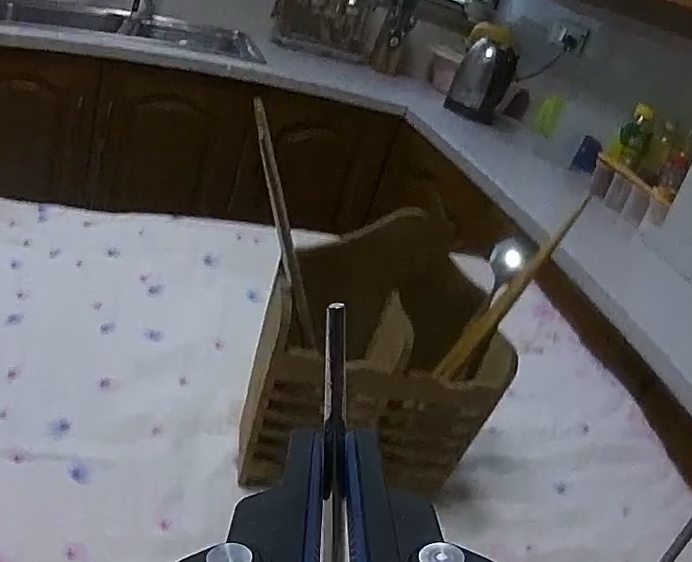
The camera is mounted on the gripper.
> How far away does pixel x=635, y=136 sit from the point where this was shot?
(A) 1.46 m (B) 0.68 m (C) 0.32 m
(A)
> What's the length of the vector from pixel x=635, y=136 to pixel x=548, y=393?
(A) 1.11 m (B) 0.73 m (C) 0.49 m (D) 0.32 m
(A)
> Distance of pixel x=156, y=71 from the lens?
(A) 1.26 m (B) 6.87 m (C) 3.91 m (D) 2.22 m
(A)
> Along the viewing direction, how far away is pixel x=548, y=393?
(A) 0.47 m (B) 0.66 m
(B)
